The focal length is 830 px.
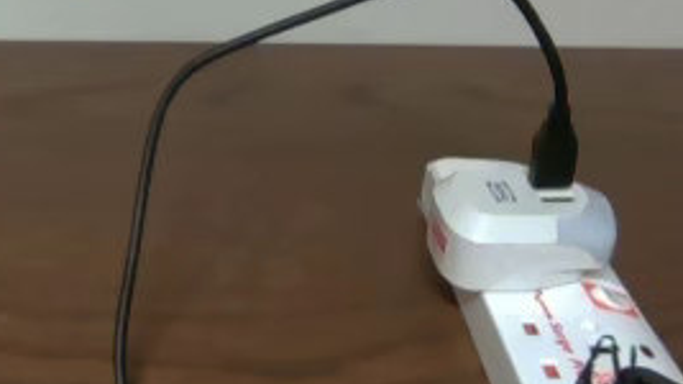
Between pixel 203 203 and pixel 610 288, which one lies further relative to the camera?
pixel 203 203

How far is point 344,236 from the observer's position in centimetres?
41.5

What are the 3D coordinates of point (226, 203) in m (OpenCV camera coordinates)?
(-0.060, 0.006, 0.429)

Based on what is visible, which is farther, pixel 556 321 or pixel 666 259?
pixel 666 259

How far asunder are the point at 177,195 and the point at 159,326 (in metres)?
0.100

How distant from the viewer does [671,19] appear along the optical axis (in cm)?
65.5

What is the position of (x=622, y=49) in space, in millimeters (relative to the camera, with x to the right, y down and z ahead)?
(191, -100, 631)

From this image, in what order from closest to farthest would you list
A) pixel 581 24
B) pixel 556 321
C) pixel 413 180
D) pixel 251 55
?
pixel 556 321, pixel 413 180, pixel 251 55, pixel 581 24

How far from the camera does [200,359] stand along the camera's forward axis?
0.334 meters

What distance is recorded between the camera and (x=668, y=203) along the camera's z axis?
46.4 cm

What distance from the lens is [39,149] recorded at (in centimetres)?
45.7

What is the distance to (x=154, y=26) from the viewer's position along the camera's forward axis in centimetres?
60.0

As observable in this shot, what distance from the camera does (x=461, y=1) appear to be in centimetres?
62.5

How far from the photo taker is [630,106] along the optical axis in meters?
0.556

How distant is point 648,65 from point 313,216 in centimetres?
30.1

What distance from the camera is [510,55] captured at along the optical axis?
2.001ft

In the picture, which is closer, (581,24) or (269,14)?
(269,14)

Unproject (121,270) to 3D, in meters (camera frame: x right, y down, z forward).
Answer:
(-0.102, 0.037, 0.378)

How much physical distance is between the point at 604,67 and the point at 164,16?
0.305m

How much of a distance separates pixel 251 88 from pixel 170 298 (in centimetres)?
21.4

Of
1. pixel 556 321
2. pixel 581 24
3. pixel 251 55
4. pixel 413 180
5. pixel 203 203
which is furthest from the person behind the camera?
pixel 581 24

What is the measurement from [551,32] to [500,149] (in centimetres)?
18.7

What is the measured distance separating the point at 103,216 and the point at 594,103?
317 millimetres
